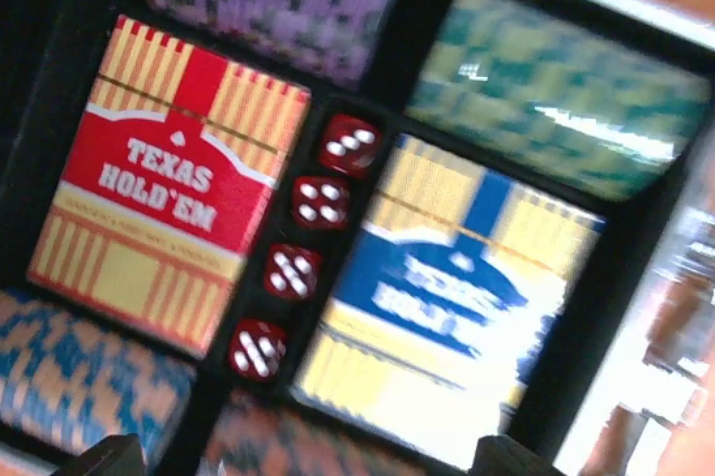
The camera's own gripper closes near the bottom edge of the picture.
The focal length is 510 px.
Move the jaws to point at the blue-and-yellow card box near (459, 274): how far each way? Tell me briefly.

Just 0.047 m to the right and 0.007 m up.

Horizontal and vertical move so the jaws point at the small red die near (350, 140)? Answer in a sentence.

Correction is 0.013 m to the right and 0.044 m up.

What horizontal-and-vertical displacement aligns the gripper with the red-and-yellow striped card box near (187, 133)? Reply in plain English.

0.039 m to the left and 0.047 m up, then it's aligned.

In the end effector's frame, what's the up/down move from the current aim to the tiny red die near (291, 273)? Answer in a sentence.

Shift 0.003 m up to line up.

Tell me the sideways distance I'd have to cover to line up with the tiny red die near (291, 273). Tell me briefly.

Should be 0.006 m to the left.

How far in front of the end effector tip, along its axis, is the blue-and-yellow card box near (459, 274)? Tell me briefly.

Around 0.074 m to go.

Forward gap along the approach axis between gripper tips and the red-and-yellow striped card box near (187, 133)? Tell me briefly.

About 0.093 m along the axis.

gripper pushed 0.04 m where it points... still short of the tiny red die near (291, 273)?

yep

